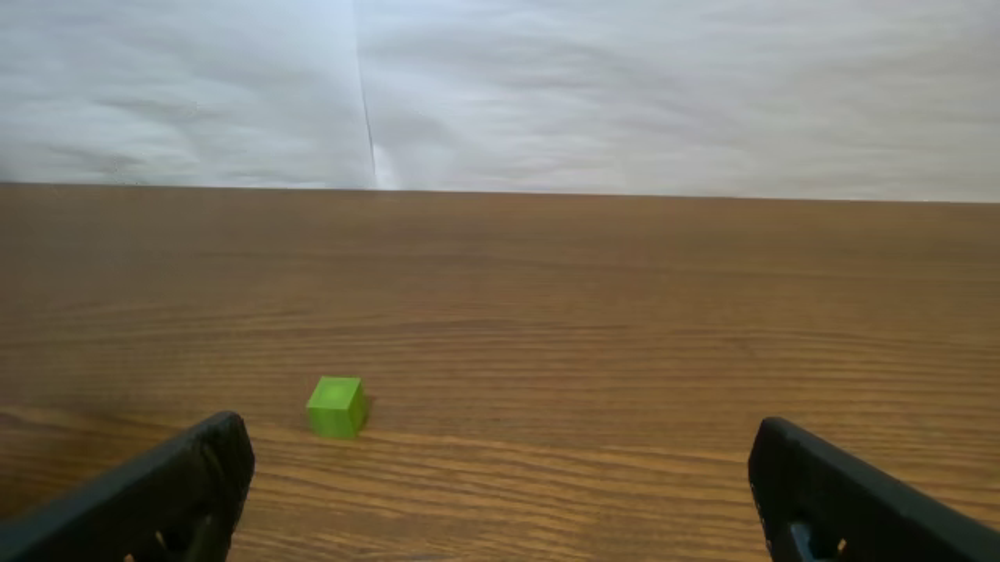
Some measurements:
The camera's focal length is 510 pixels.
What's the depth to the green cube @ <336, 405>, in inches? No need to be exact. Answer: 12 inches
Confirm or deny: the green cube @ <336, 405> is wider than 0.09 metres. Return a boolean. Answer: false
